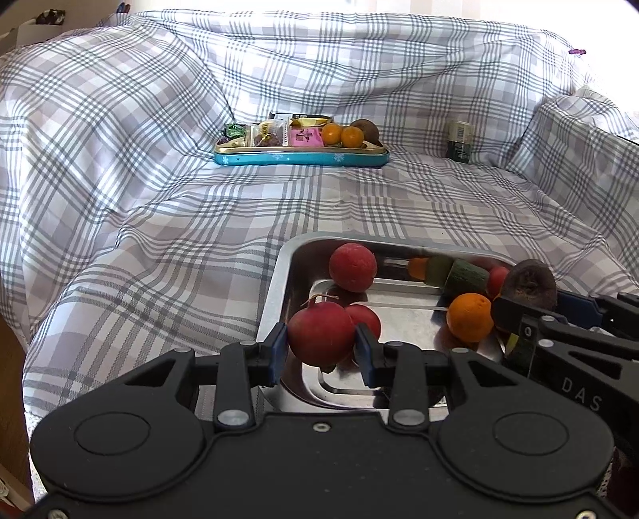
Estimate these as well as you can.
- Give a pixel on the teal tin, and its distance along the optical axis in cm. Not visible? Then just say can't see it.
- [299, 157], 45 cm
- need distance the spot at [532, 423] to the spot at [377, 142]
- 52 cm
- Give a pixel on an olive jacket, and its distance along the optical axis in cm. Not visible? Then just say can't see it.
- can't see it
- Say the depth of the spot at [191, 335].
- 17 cm
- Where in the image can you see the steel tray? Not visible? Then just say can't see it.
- [275, 287]
